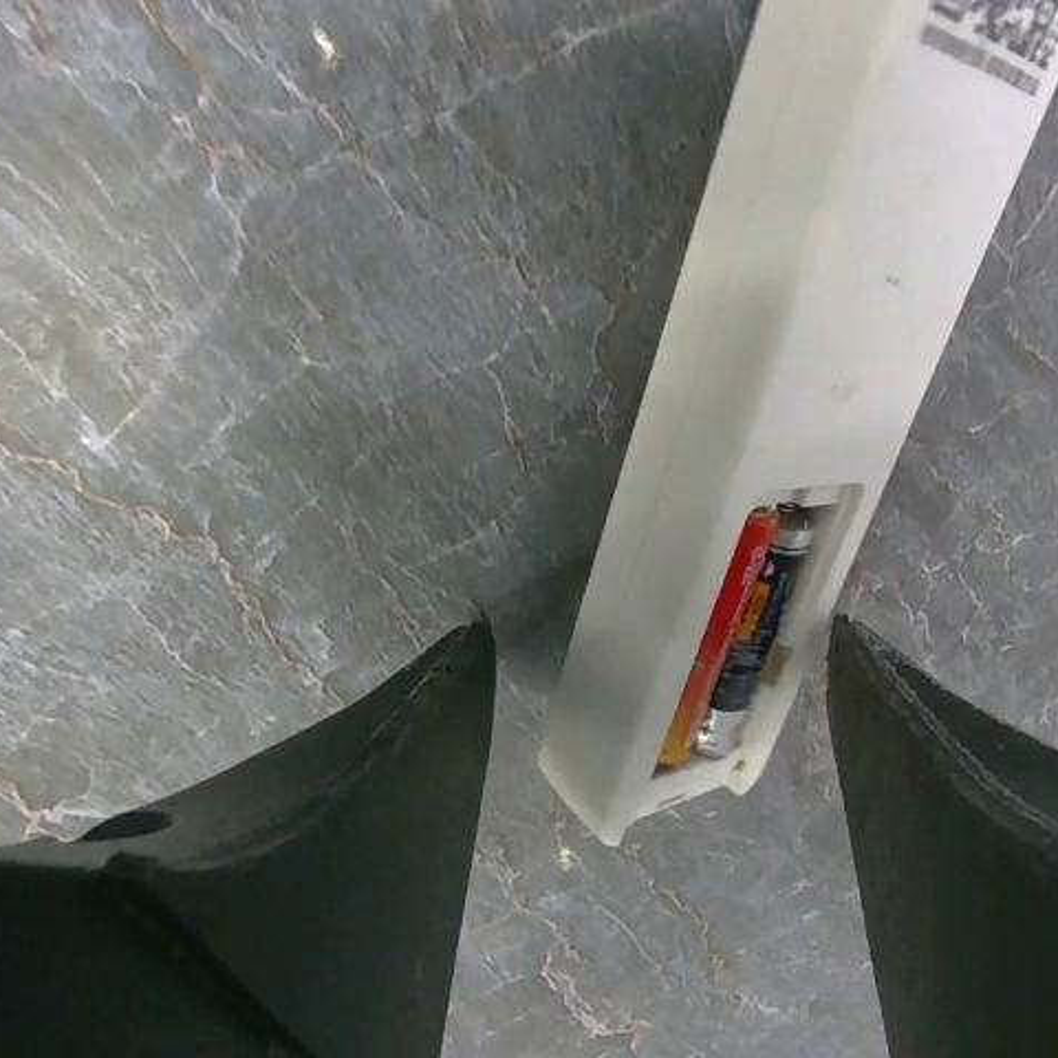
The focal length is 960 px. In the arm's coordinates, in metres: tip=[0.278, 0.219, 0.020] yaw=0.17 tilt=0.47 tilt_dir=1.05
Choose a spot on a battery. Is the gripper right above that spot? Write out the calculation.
Battery: pixel (721, 728)
Spot straight below the gripper: (658, 641)
Gap right in the picture ≈ 0.006 m
Gap up in the picture ≈ -0.008 m
Picture right, in the arm's axes = (cos(yaw), sin(yaw)) = (cos(0.17), sin(0.17)) = (0.986, 0.169)
Picture up, in the arm's axes = (-sin(yaw), cos(yaw)) = (-0.169, 0.986)
Move = gap right · picture right + gap up · picture up = 0.006 · (0.986, 0.169) + (-0.008) · (-0.169, 0.986) = (0.007, -0.007) m
Goal = tip + move = (0.278, 0.219) + (0.007, -0.007) = (0.285, 0.212) m
Length of the move = √(0.007² + (-0.007)²) = 0.010 m
Lined up (within 0.02 m)? 0.010 < 0.02, so yes
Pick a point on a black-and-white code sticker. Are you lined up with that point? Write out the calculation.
Black-and-white code sticker: pixel (999, 49)
Spot straight below the gripper: (658, 641)
Gap right in the picture ≈ 0.033 m
Gap up in the picture ≈ 0.084 m
Picture right, in the arm's axes = (cos(yaw), sin(yaw)) = (cos(0.17), sin(0.17)) = (0.986, 0.169)
Picture up, in the arm's axes = (-sin(yaw), cos(yaw)) = (-0.169, 0.986)
Move = gap right · picture right + gap up · picture up = 0.033 · (0.986, 0.169) + 0.084 · (-0.169, 0.986) = (0.018, 0.088) m
Goal = tip + move = (0.278, 0.219) + (0.018, 0.088) = (0.296, 0.307) m
Length of the move = √(0.018² + 0.088²) = 0.090 m
Lined up (within 0.02 m)? 0.090 ≥ 0.02, so no
